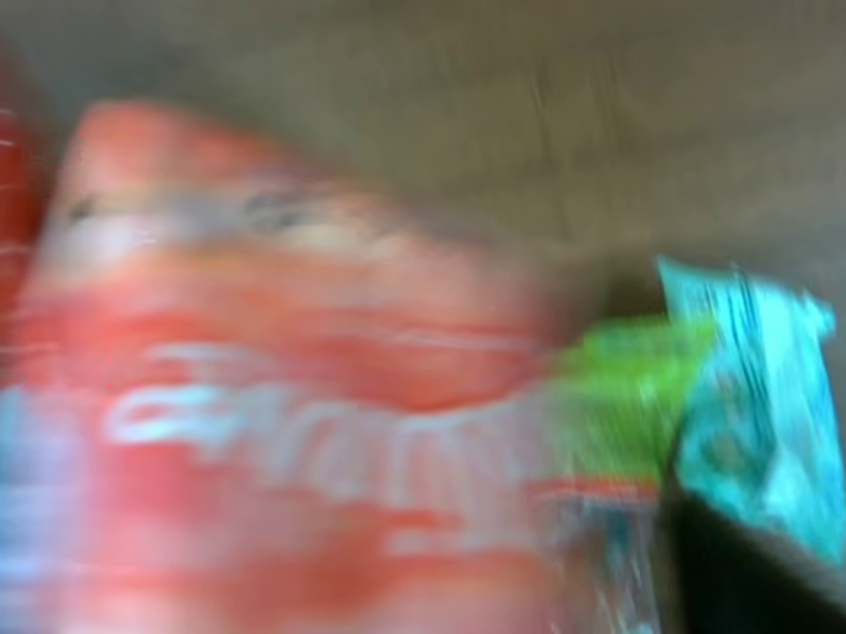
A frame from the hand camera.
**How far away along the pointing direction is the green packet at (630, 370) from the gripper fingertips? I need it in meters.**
Approx. 0.13 m

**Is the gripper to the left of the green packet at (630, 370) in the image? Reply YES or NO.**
YES

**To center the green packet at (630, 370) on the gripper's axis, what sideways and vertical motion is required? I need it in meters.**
Right by 0.06 m, down by 0.05 m

